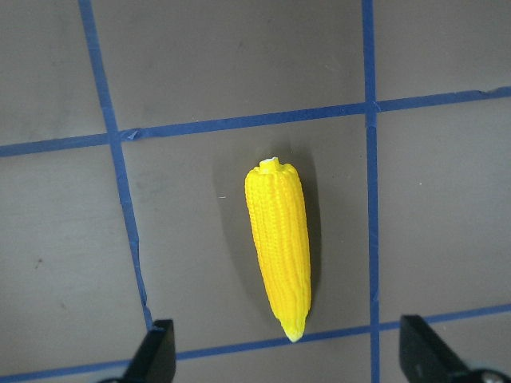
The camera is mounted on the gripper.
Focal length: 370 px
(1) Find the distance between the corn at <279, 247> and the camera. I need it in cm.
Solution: 32.7
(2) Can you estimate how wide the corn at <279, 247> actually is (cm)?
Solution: 4.8
